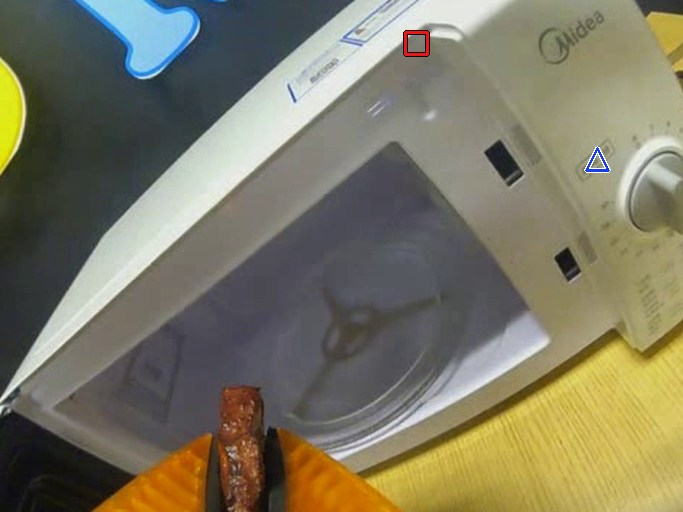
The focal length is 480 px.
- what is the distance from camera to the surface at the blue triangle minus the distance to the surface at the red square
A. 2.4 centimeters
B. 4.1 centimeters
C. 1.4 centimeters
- A
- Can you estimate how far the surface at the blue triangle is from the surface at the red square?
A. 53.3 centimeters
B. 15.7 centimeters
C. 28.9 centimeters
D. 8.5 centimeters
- D
